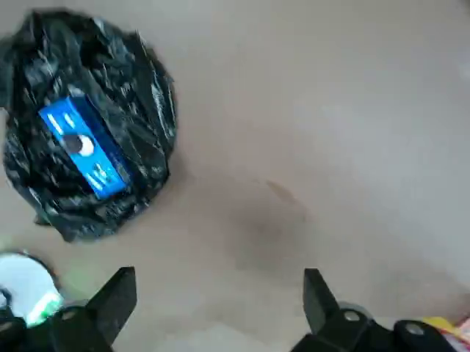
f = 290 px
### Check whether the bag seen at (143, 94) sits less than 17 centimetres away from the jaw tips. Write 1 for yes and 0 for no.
0

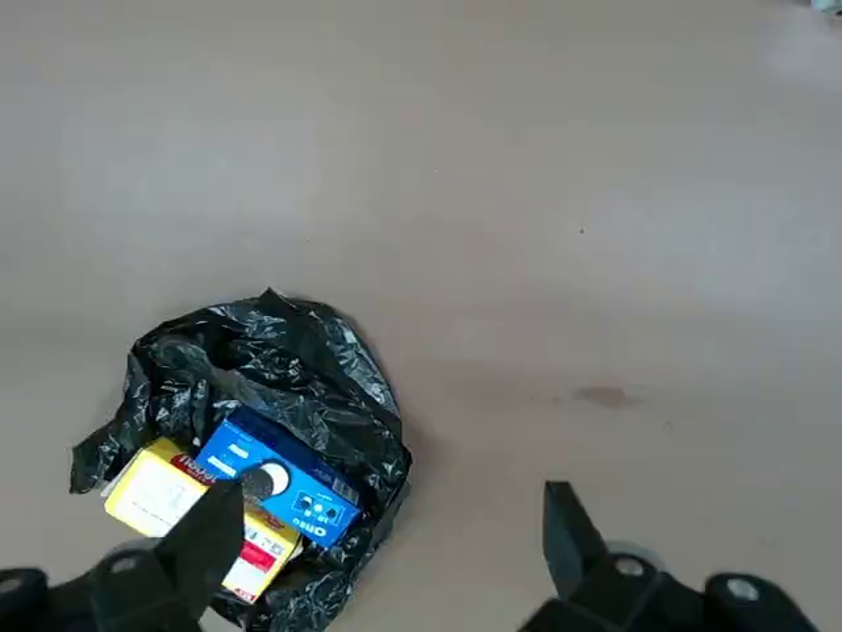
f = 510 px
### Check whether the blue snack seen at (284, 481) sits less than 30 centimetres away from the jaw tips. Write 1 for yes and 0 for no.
0

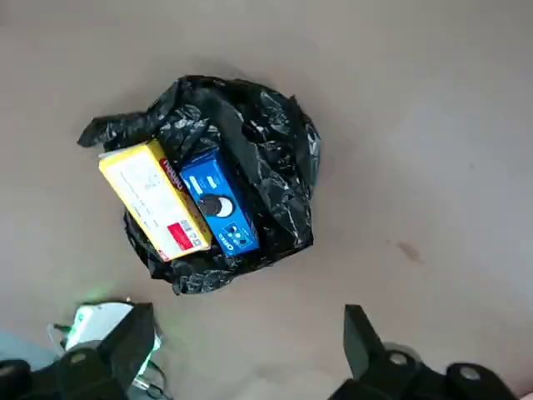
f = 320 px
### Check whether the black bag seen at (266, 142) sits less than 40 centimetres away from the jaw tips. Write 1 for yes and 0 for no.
1

